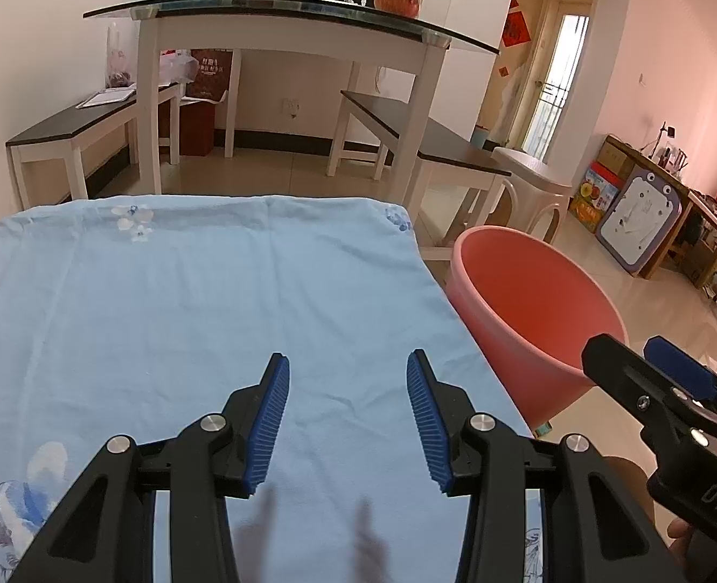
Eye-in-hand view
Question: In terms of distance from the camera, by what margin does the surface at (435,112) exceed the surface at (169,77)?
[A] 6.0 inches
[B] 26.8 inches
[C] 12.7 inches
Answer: [B] 26.8 inches

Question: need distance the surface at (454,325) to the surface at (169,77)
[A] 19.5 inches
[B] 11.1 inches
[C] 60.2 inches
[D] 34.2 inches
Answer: [C] 60.2 inches

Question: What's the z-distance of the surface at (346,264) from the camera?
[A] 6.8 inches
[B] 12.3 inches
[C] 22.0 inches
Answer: [B] 12.3 inches

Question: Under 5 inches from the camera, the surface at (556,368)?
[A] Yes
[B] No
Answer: [B] No

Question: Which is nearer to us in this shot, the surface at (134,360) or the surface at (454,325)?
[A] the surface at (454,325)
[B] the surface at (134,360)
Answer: [B] the surface at (134,360)

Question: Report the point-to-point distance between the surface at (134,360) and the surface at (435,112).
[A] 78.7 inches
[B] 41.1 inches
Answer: [A] 78.7 inches

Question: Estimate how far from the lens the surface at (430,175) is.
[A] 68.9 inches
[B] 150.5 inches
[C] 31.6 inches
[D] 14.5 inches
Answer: [C] 31.6 inches

